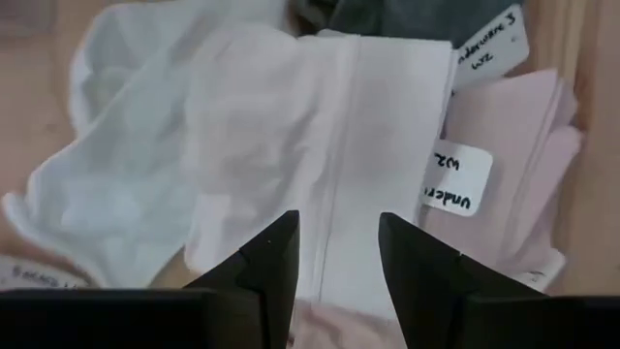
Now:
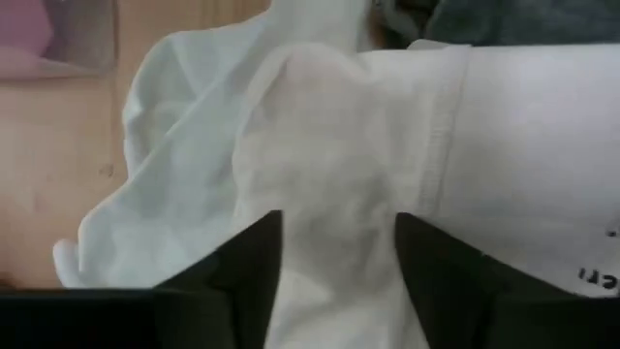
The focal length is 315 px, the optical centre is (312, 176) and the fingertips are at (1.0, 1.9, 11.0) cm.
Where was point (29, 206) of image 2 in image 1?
out of view
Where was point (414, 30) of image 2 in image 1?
[322, 20]
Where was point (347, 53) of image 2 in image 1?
[279, 38]
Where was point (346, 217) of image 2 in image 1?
[272, 154]
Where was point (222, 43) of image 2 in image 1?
[163, 18]
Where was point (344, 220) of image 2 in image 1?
[270, 156]
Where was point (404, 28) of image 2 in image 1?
[315, 19]
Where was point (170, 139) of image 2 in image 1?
[120, 99]
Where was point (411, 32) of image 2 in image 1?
[320, 22]
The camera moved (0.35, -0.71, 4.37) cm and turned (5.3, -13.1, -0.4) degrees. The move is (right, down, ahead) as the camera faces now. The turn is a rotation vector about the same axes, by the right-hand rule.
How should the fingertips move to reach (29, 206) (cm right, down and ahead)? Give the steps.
Match in image 1: out of view, so can't triangulate
Estimated depth ≈ 16.4 cm
Right of the camera ≈ -15.0 cm
Down from the camera ≈ 1.6 cm
From the fingertips = (right, down, depth) − fingertips = (-15.0, 1.6, 16.4) − (1.0, 1.9, 11.0) = (-16.0, -0.3, 5.4) cm
Between the fingers? no
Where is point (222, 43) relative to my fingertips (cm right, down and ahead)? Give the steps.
Match in image 1: (163, 18)
Lens distortion: small
Without the rotation = (163, 18) rotated by (-5.3, 13.1, 0.4) degrees = (249, 62)
Shift in x = 249 − 222 = 27 px
Pixels from centre = 249 − 312 = -63 px
Depth = (focal length × move right − pixels from centre × move ahead) / shift = (315 × 0.35 − (-63) × 4.37) / 27 = (110.25 − (-275.31)) / 27 = 385.56 / 27 = 14.3 cm
Right of the camera = (x − centre x) × depth / focal length = (222 − 312) × 14.3 / 315 = -4.1 cm
Down from the camera = (y − centre y) × depth / focal length = (43 − 176) × 14.3 / 315 = -6.0 cm
From the fingertips = (right, down, depth) − fingertips = (-4.1, -6.0, 14.3) − (1.0, 1.9, 11.0) = (-5.1, -7.9, 3.3) cm
Between the fingers? no
